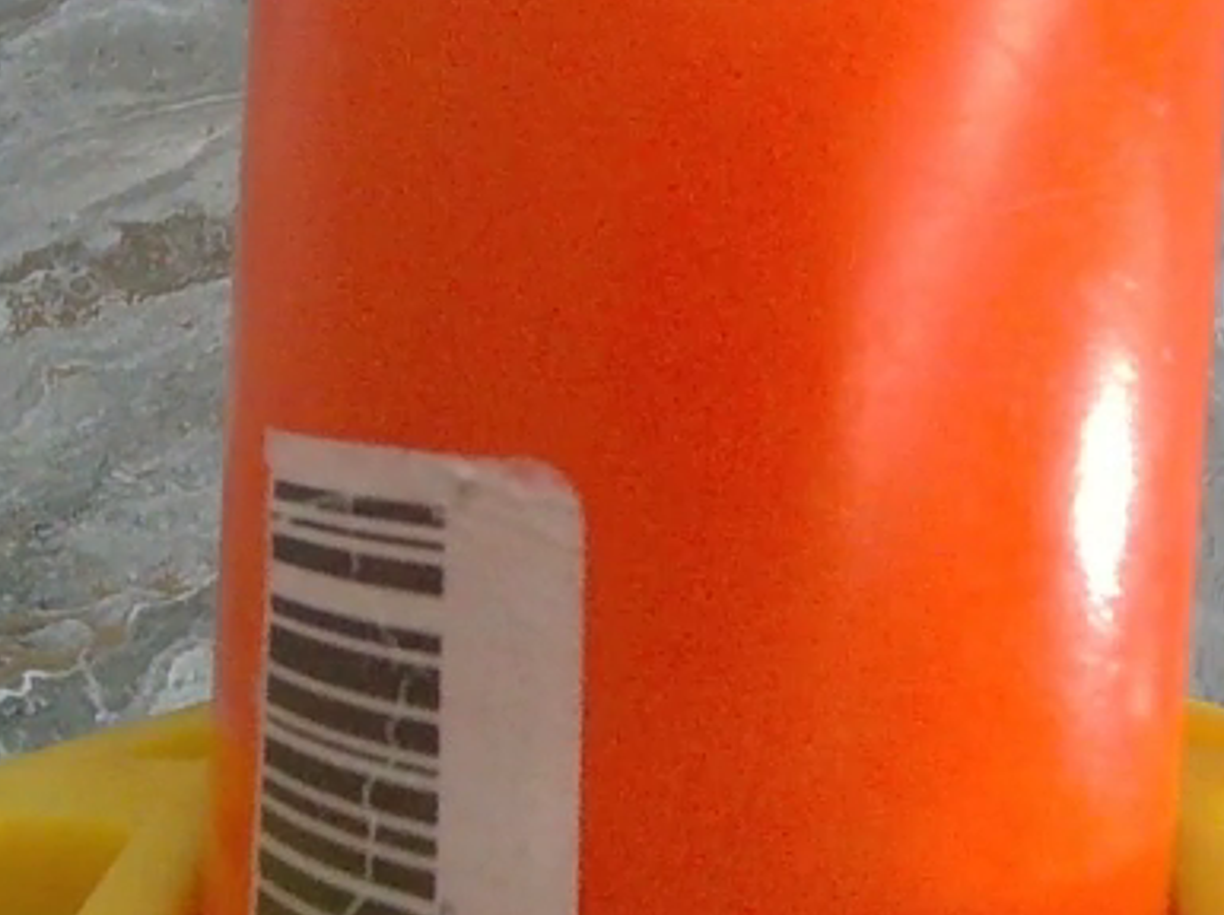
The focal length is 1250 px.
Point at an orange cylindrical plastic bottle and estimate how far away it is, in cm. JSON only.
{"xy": [739, 77], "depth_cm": 5.2}
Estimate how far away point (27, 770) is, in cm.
7.4
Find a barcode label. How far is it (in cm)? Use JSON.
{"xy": [421, 671], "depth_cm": 5.5}
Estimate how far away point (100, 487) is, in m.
0.279
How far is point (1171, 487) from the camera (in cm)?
6.3
